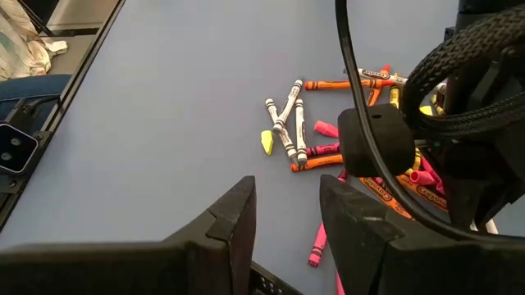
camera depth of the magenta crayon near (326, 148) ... 26.2 cm.
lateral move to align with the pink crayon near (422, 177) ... 12.9 cm to the right.
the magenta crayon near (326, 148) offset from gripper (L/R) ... 5.4 cm to the right.
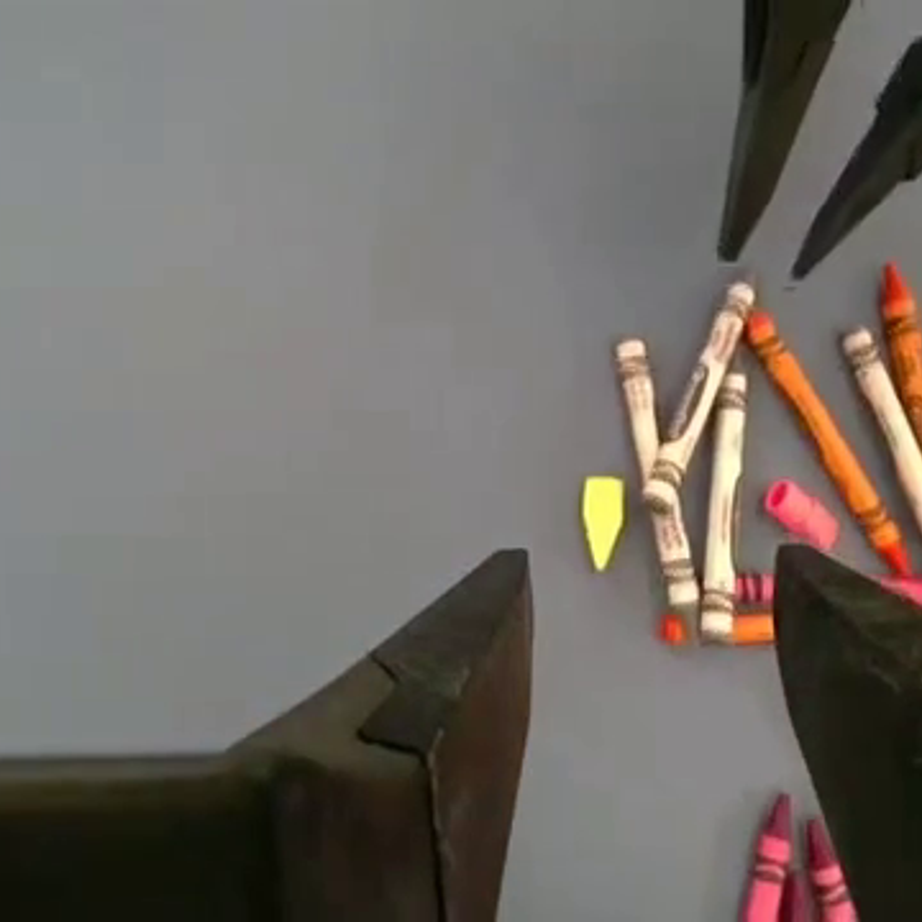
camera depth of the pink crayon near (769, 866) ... 22.8 cm.
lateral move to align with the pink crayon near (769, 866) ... 4.4 cm to the right.
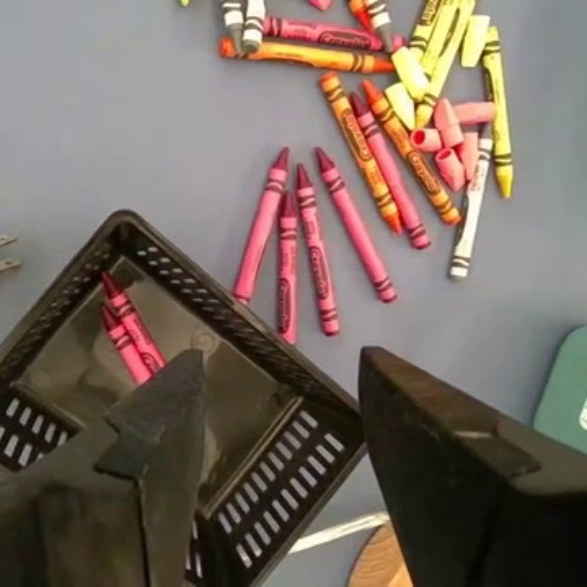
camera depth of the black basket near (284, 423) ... 28.3 cm.
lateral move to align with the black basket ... 1.9 cm to the right.
